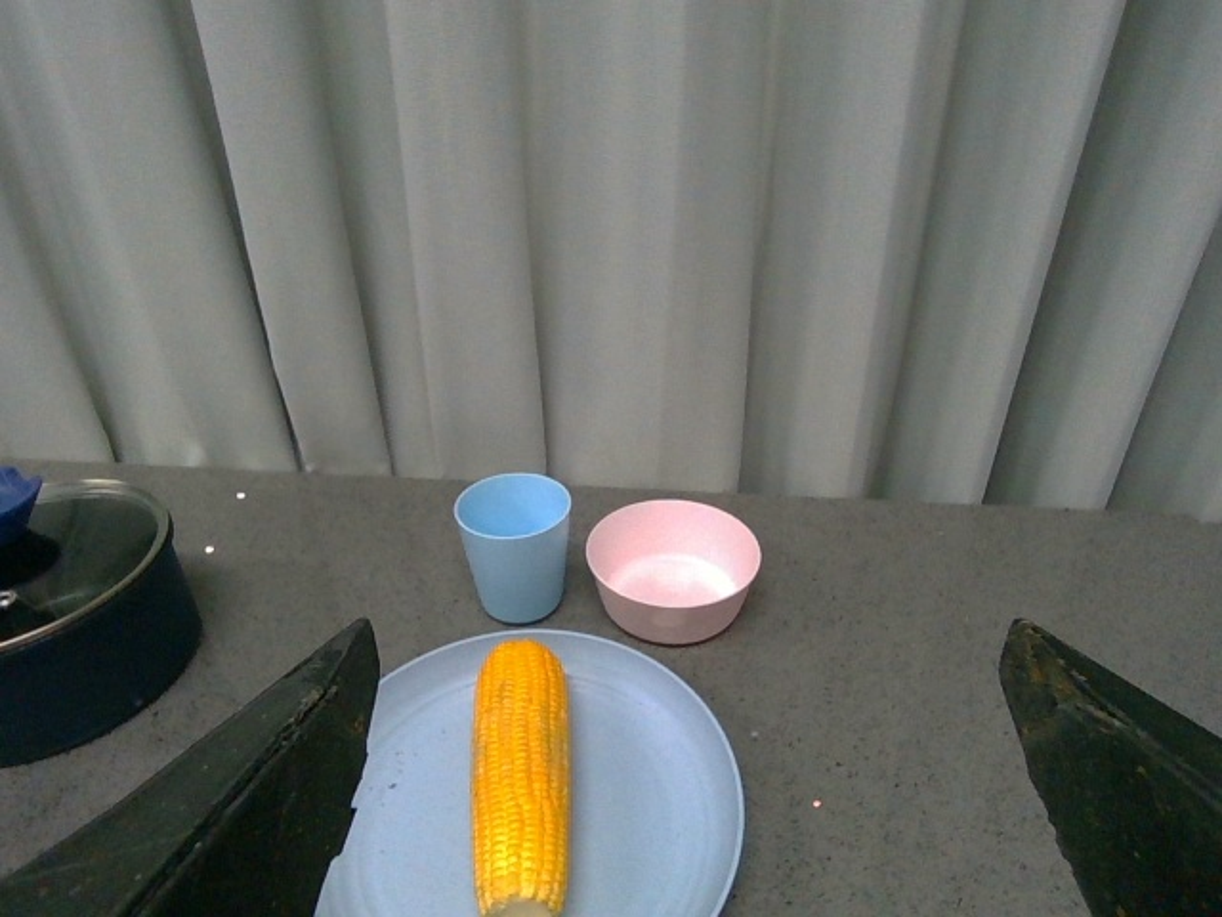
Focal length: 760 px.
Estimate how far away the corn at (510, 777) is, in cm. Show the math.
Real span ≈ 4.8 cm
Edge pixels: (472, 777), (569, 777)
Span in pixels = 569 - 472 = 97 px
Distance from the camera = focal length * real span / span in pixels = 760 * 4.8 / 97 = 37.6 cm
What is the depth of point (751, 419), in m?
0.669
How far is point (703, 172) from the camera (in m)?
0.536
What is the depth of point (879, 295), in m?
0.576
